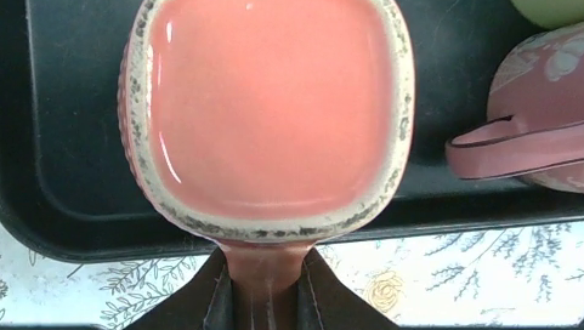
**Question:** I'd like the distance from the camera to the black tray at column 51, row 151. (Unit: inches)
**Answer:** 8.8 in

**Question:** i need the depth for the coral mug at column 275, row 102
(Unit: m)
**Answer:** 0.088 m

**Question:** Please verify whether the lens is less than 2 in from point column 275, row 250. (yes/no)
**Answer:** no

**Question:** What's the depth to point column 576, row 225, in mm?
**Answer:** 305 mm

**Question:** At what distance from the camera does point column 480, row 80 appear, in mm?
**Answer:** 281 mm

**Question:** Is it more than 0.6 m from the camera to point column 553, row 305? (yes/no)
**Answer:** no

